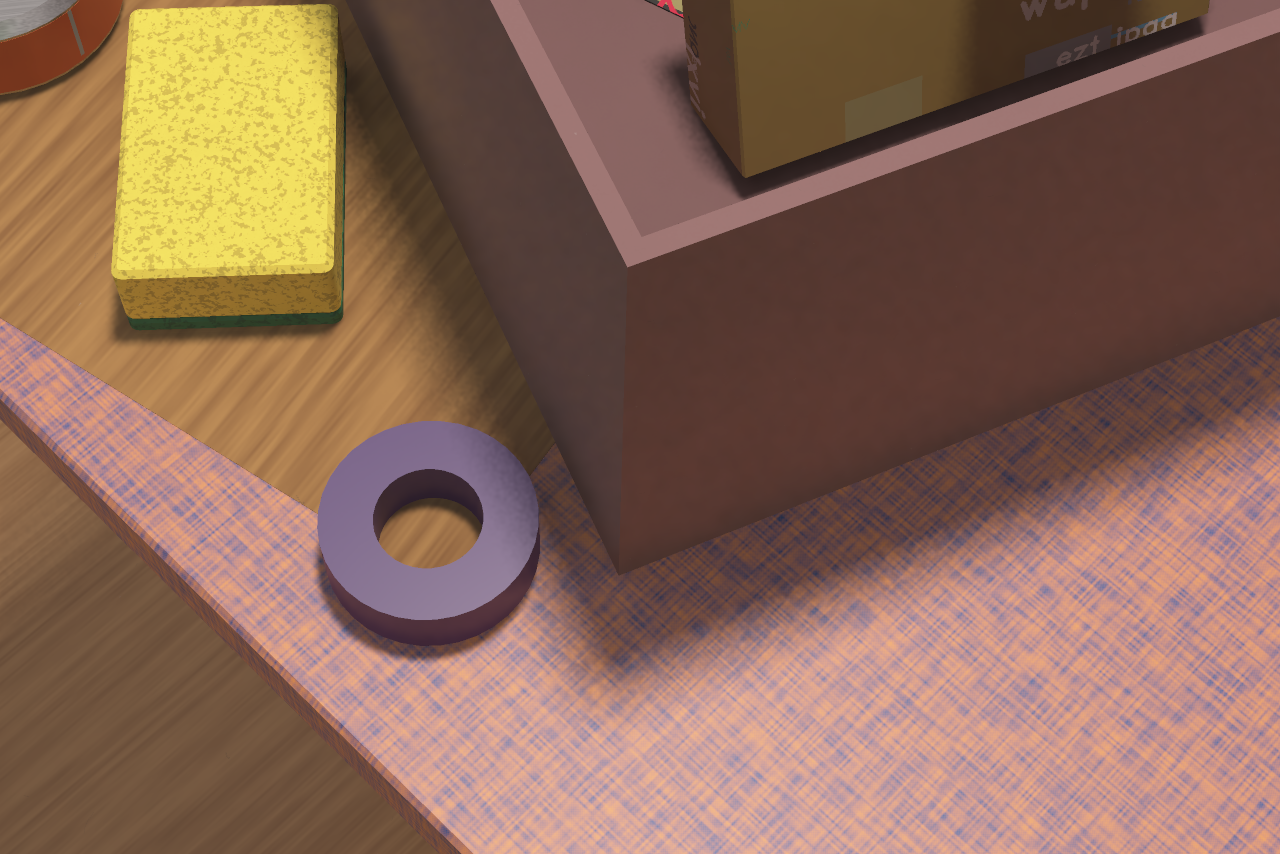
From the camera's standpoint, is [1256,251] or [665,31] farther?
[665,31]

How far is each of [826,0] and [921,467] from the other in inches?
5.68

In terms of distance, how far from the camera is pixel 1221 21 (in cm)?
75.3

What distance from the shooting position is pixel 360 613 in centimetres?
63.7

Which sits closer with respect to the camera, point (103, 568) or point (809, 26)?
point (809, 26)

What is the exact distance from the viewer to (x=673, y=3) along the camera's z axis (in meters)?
0.751

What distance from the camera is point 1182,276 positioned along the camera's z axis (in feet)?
2.107

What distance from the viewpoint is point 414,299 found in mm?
698

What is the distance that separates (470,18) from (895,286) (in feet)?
0.425

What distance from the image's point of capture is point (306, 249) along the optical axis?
26.27 inches

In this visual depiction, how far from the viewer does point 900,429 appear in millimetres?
650

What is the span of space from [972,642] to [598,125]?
0.212m

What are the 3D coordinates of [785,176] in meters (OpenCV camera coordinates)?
(0.047, -0.081, 0.720)

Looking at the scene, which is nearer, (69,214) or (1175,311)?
(1175,311)

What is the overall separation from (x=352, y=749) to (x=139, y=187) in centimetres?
18.5

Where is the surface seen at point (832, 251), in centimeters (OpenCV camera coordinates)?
(4.7, -4.3, 54.0)

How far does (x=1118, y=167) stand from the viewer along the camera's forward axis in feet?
1.857
